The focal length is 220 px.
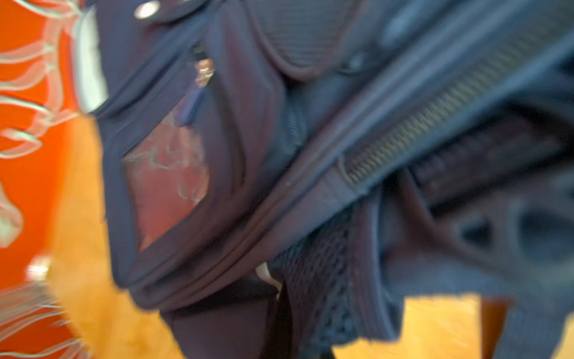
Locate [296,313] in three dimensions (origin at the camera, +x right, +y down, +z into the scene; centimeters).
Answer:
(0.3, 3.8, 6.9)

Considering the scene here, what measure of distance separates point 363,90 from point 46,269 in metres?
0.652

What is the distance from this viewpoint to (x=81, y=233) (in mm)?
382

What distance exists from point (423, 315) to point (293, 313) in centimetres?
13.5

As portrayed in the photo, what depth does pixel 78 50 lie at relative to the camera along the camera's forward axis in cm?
20.7

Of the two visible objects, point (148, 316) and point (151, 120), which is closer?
point (151, 120)

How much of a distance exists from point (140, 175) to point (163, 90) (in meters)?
0.060

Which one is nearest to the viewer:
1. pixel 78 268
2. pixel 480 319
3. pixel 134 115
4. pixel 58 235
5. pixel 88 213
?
pixel 480 319

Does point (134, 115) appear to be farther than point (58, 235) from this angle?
No

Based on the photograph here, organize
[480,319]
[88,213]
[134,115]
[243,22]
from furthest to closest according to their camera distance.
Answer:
1. [88,213]
2. [134,115]
3. [480,319]
4. [243,22]

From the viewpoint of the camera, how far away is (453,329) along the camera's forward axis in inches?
5.82

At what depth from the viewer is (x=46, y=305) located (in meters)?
0.463

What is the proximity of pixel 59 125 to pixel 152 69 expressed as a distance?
36.3 centimetres

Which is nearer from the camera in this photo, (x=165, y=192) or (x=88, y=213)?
(x=165, y=192)

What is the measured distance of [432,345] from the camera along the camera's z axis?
0.507 feet

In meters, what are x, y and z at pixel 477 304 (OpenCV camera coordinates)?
(0.125, 0.077, 0.140)

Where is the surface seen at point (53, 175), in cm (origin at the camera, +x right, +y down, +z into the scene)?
(-41.5, -0.8, 40.5)

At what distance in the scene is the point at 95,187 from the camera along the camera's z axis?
1.162 ft

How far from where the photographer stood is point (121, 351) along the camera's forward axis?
344mm

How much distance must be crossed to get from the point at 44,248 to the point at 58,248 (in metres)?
0.049

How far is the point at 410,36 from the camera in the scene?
0.168 ft

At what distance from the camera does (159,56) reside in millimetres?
153

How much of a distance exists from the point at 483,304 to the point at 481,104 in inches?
5.89
